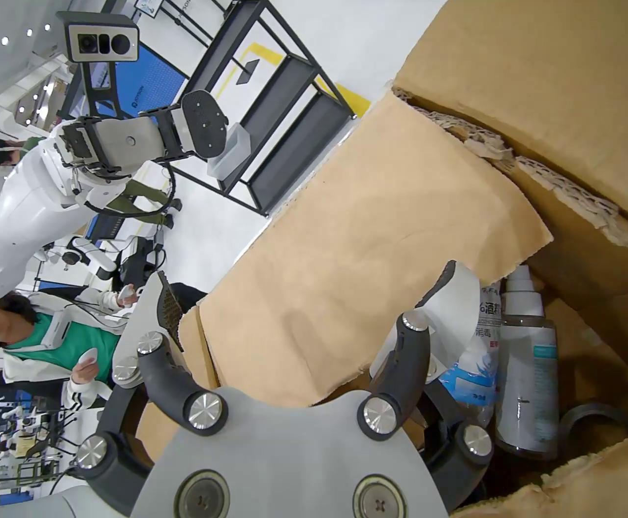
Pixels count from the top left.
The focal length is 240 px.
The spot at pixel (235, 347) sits 182 millimeters from the camera.
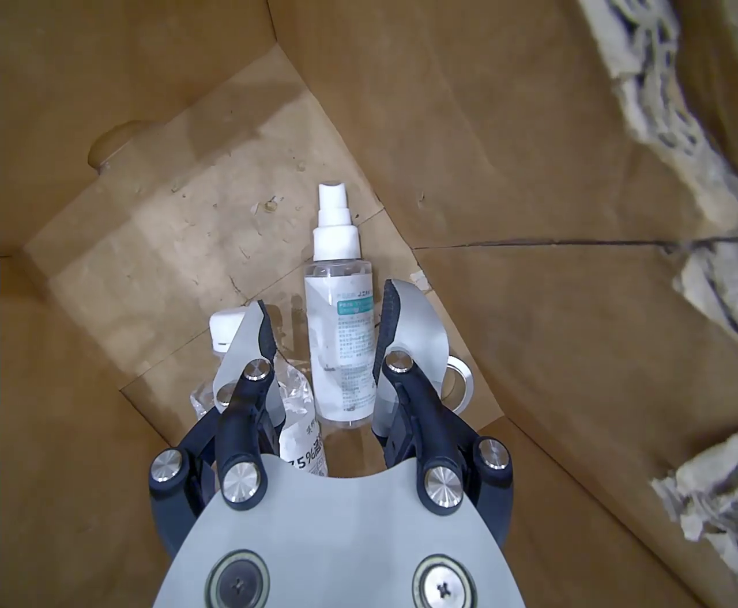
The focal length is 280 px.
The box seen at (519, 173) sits 61 millimeters from the camera.
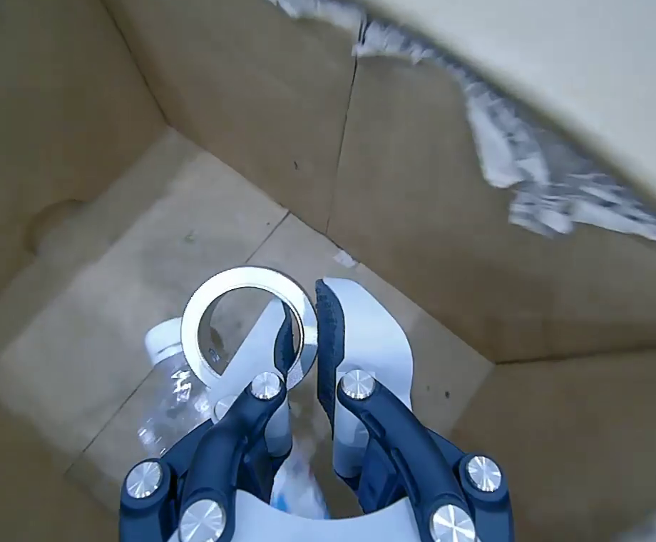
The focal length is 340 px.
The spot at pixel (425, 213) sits 145 millimeters from the camera.
